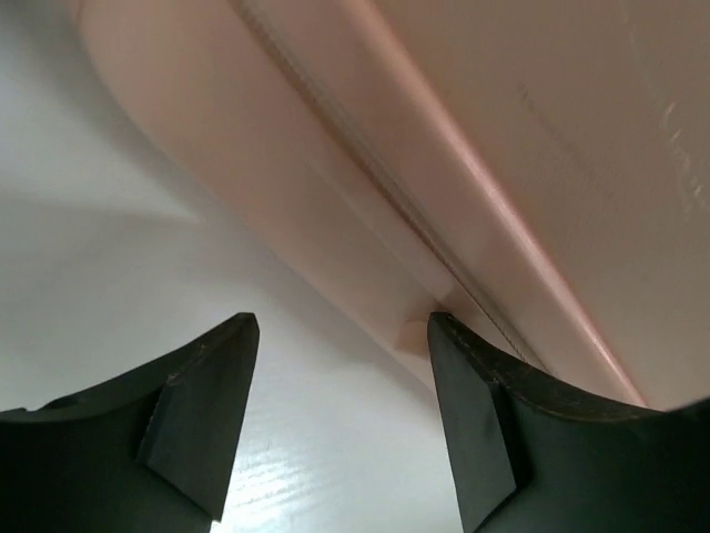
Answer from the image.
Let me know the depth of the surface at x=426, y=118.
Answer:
around 9.8 centimeters
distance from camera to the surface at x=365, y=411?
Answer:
around 23.1 centimeters
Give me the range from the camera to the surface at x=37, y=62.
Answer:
around 14.6 centimeters
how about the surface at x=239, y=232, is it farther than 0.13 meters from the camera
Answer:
yes
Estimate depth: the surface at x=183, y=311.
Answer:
around 17.1 centimeters
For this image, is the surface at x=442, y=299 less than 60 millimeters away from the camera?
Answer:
no
